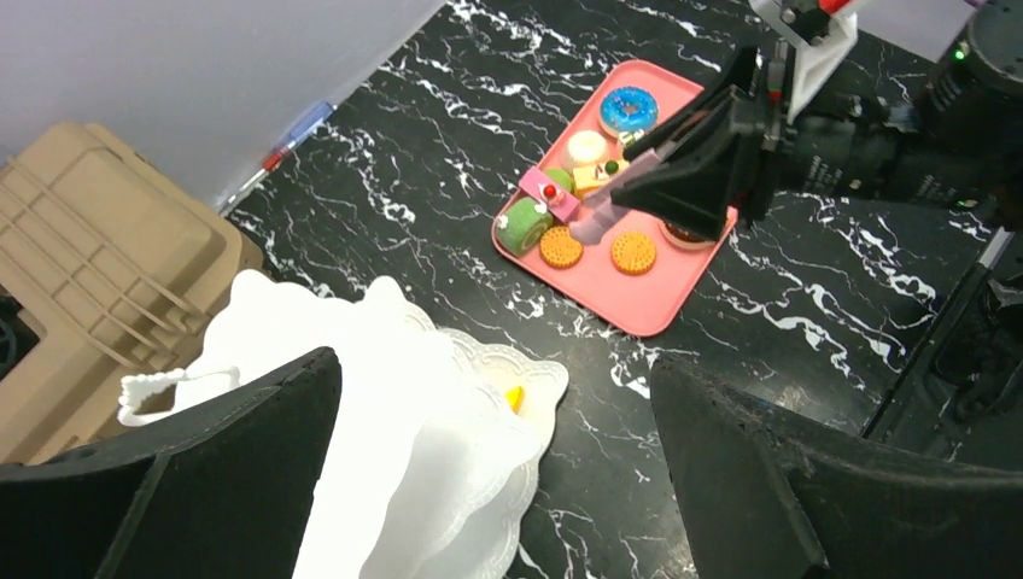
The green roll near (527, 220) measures 6.0 cm across.
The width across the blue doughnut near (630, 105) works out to 6.5 cm.
